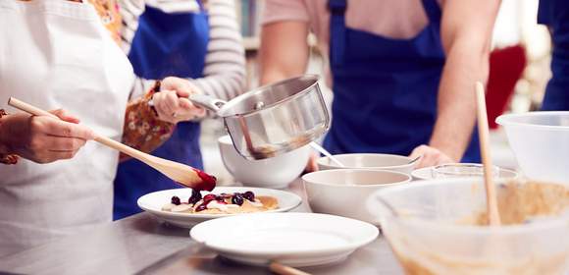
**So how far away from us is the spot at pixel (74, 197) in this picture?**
170 centimetres.

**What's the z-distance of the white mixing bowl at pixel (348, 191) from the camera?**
128 centimetres.

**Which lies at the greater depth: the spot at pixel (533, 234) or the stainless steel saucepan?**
The stainless steel saucepan.

